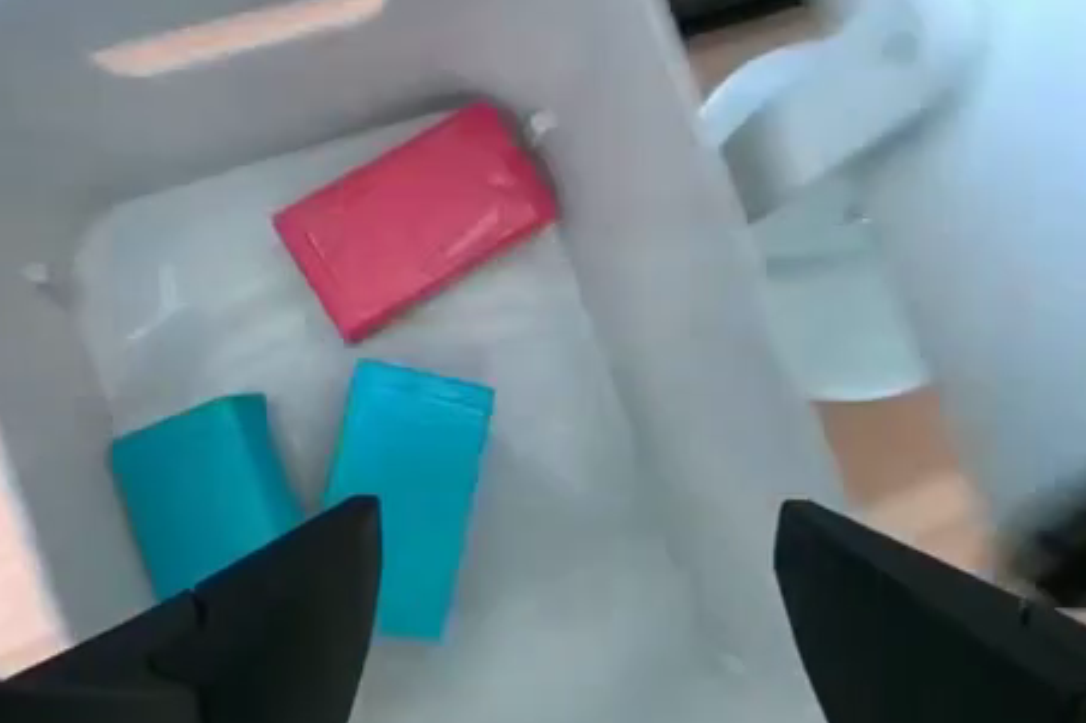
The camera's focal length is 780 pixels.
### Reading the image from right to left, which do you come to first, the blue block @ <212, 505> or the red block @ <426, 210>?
The red block

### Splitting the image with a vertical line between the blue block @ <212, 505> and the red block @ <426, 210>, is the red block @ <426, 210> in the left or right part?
Right

